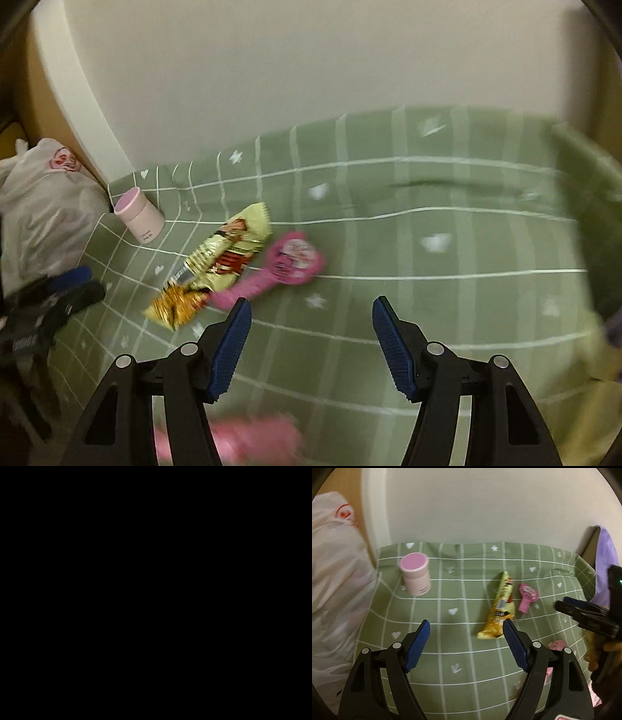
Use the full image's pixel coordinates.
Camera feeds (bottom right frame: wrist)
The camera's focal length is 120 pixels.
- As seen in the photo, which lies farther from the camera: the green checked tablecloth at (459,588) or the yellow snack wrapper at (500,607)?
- The green checked tablecloth.
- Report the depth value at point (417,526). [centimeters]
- About 19.7 centimeters.
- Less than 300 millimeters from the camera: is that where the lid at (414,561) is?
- Yes.
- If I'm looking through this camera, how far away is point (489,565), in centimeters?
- About 25.1 centimeters.
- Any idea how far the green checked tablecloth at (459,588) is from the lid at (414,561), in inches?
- About 4.0 inches.
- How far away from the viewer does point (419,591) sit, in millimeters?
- About 204 millimeters.
